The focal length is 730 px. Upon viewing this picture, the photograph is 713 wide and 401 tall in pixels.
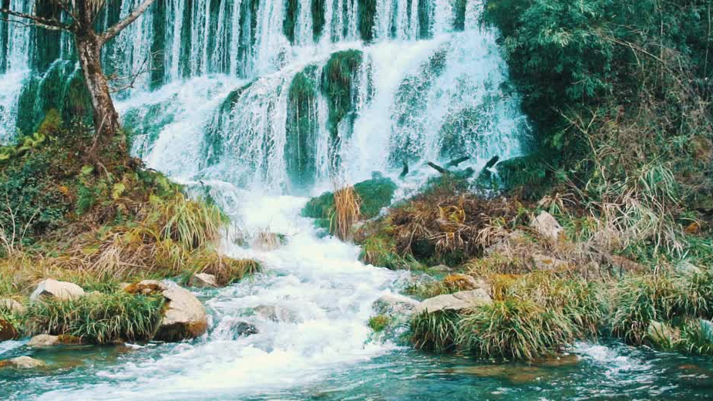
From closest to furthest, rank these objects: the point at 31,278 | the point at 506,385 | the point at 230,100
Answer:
the point at 506,385
the point at 31,278
the point at 230,100

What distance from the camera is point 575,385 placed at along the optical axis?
5.35 metres

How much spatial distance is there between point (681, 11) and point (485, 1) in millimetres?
3567

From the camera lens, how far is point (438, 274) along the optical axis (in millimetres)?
9262

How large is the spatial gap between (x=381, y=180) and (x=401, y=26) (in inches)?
197

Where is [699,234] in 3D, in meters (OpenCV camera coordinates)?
(4.55, 0.44, 10.16)

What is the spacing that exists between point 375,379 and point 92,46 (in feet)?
24.0

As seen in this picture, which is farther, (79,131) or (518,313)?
(79,131)

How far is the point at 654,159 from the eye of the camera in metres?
10.5

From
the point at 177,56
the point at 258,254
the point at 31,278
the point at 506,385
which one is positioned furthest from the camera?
the point at 177,56

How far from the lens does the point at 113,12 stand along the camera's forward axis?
1780 centimetres

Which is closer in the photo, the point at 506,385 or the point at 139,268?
the point at 506,385

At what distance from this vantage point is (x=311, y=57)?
16406 mm

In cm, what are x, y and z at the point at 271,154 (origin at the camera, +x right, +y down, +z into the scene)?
(-164, -89, 1408)

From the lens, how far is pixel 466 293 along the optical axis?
6.88m

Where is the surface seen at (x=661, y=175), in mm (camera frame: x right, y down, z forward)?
(4040, -339, 10066)

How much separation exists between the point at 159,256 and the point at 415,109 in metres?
6.87

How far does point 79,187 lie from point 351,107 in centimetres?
601

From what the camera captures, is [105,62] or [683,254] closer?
[683,254]

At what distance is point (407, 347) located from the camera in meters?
6.62

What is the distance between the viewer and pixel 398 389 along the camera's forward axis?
540cm

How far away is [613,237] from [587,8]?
474cm

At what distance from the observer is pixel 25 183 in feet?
33.4
